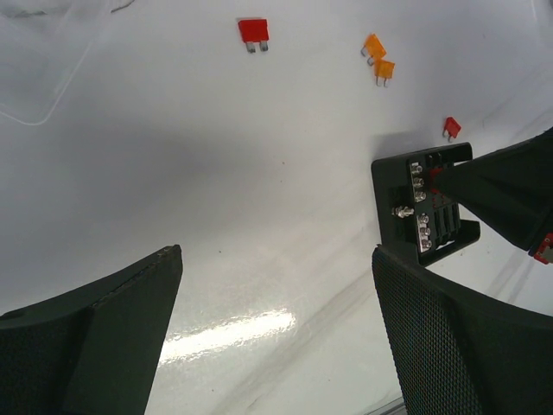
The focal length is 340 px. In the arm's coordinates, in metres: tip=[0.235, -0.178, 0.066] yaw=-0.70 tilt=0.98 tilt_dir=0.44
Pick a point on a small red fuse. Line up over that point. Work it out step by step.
Small red fuse: at (452, 127)
Spot straight below the gripper: (212, 237)
Gap right in the image ≈ 0.236 m
Gap up in the image ≈ 0.090 m
Image right, in the arm's axes = (cos(yaw), sin(yaw)) = (cos(-0.70), sin(-0.70)) = (0.765, -0.644)
Image up, in the arm's axes = (-sin(yaw), cos(yaw)) = (0.644, 0.765)
Move = gap right × image right + gap up × image up = 0.236 × (0.765, -0.644) + 0.090 × (0.644, 0.765) = (0.238, -0.083) m
Goal = tip + move = (0.235, -0.178) + (0.238, -0.083) = (0.473, -0.261) m
Distance to move = √(0.238² + (-0.083)²) = 0.252 m
Lined up to begin with (within 0.02 m)? 0.252 ≥ 0.02, so no
